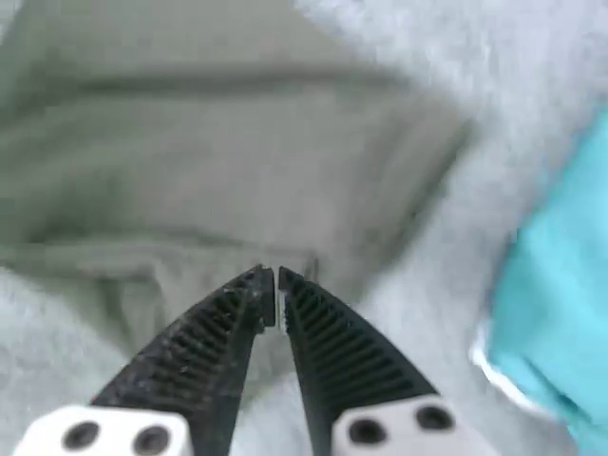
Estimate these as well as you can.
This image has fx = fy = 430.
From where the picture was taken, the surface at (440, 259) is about 202 millimetres away.
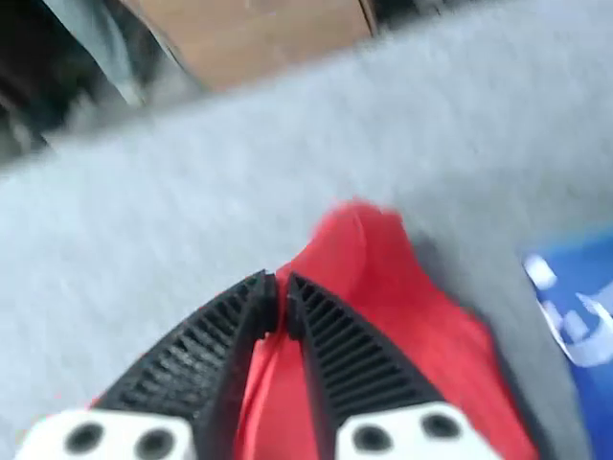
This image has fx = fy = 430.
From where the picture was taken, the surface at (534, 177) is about 264 millimetres away.
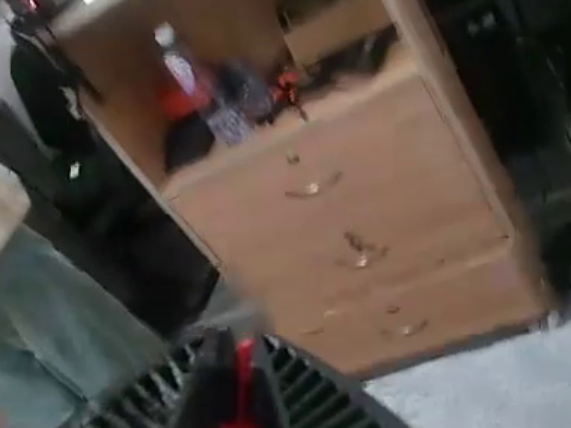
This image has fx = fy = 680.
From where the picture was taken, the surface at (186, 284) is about 1845 millimetres away.
